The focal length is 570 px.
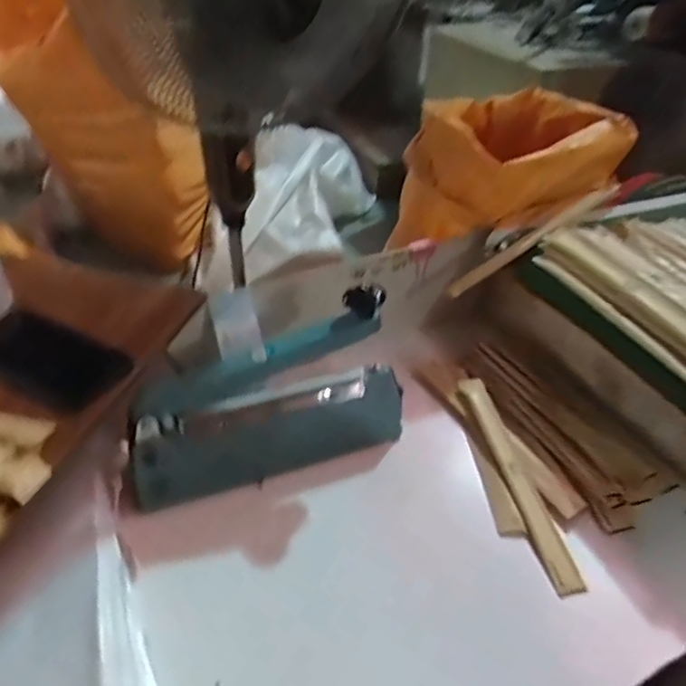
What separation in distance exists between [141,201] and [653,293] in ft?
5.23

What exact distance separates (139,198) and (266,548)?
4.980 feet

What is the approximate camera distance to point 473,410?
27.66 inches

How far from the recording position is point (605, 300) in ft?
2.15

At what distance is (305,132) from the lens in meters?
2.35

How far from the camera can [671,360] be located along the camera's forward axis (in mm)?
583

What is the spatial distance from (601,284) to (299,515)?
16.93 inches

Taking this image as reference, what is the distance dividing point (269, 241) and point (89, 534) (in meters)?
1.34

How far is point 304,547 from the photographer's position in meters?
0.59

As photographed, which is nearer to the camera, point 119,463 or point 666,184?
point 119,463

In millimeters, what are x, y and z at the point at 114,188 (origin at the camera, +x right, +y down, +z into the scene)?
(-735, -497, 1836)

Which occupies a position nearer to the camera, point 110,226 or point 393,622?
point 393,622

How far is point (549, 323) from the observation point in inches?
31.52

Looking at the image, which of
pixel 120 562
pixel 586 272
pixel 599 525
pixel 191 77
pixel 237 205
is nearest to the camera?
pixel 120 562

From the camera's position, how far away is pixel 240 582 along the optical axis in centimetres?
57.7

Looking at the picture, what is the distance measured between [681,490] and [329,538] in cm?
39.0

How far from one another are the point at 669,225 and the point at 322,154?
173.6 cm

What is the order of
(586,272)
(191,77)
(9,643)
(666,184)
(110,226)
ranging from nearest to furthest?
(9,643), (586,272), (191,77), (666,184), (110,226)

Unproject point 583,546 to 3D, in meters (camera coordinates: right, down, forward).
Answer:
(0.244, 0.206, 0.578)

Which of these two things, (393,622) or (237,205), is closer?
(393,622)

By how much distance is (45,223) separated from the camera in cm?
210.9

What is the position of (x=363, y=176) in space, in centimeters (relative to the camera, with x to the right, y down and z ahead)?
(8.3, -67.8, 231.8)

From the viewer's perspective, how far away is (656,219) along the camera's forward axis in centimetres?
82.4
